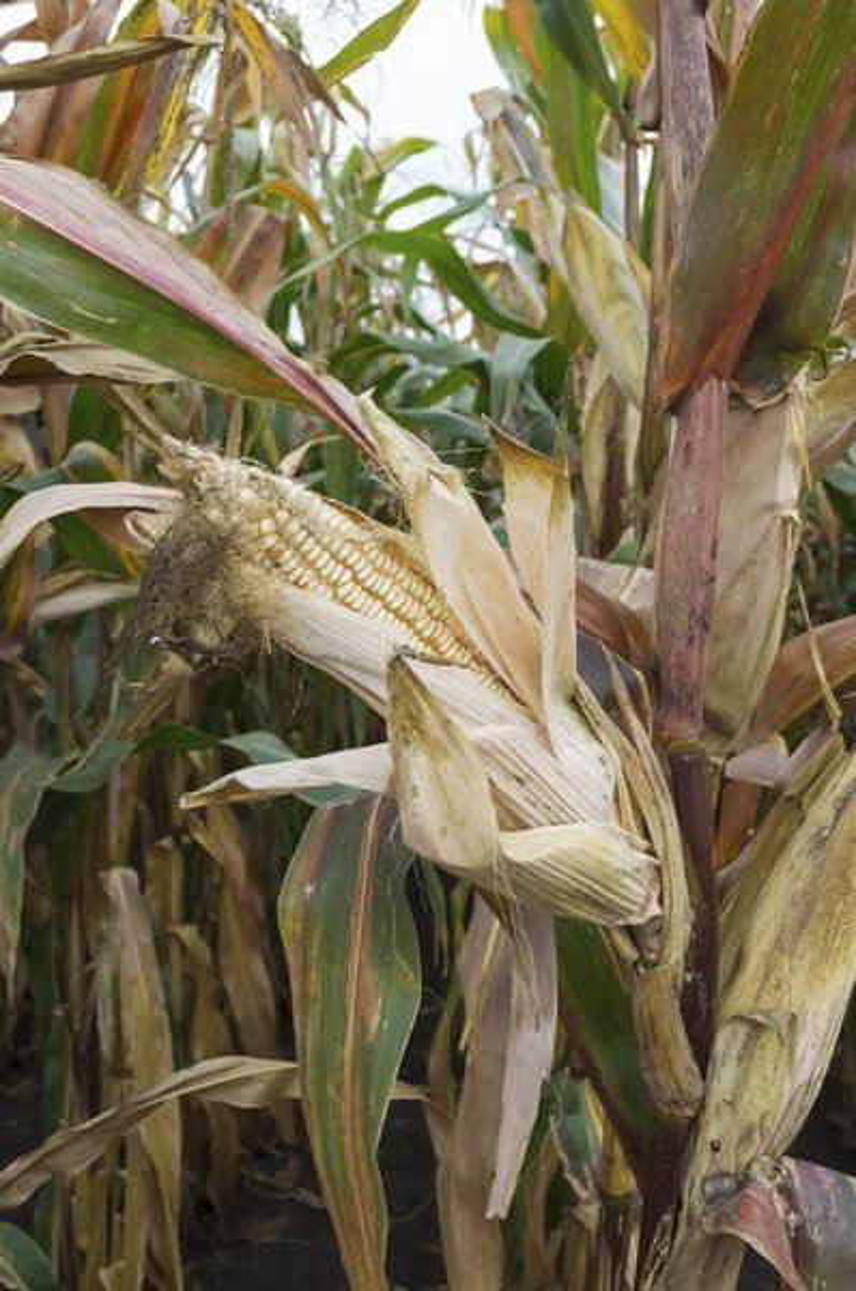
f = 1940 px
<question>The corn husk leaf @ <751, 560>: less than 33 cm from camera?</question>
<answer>No</answer>
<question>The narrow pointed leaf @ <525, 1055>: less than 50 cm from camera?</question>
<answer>No</answer>
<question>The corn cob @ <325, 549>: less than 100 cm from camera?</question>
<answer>Yes</answer>
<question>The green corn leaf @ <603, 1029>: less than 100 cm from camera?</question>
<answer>Yes</answer>
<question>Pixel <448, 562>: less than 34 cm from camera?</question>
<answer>No</answer>
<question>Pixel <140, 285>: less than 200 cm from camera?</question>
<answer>Yes</answer>
